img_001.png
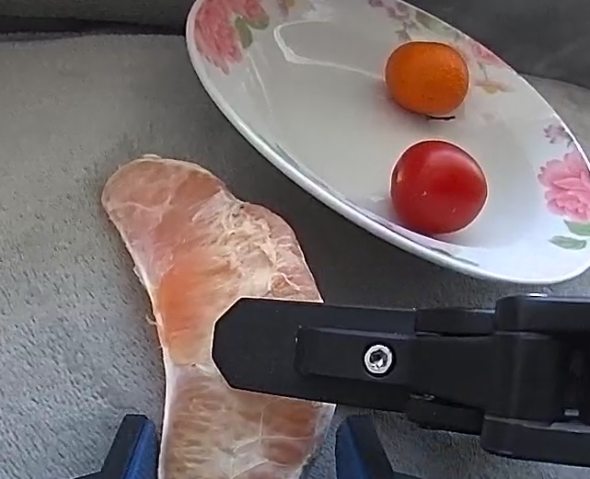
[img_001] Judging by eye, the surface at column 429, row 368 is 7.7 cm from the camera.
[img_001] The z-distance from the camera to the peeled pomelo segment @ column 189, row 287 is 13.0 cm.
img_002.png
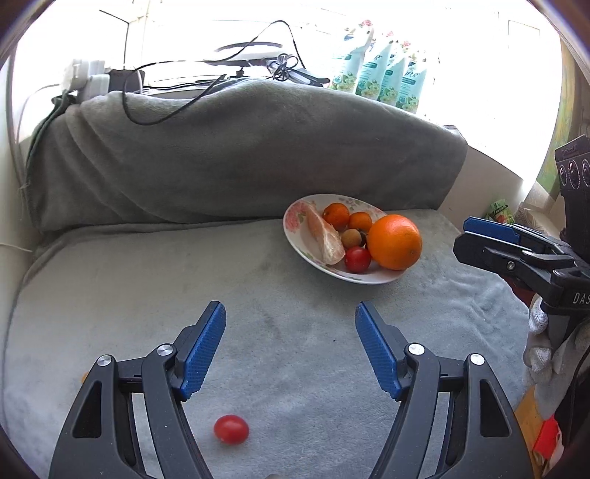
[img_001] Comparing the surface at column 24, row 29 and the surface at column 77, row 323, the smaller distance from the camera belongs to the surface at column 77, row 323.
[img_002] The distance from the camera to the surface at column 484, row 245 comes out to 9.3 cm.
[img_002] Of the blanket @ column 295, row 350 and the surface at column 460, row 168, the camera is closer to the blanket @ column 295, row 350.
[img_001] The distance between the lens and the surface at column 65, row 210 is 15.1 cm.
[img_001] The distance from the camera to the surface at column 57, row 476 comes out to 10.5 cm.
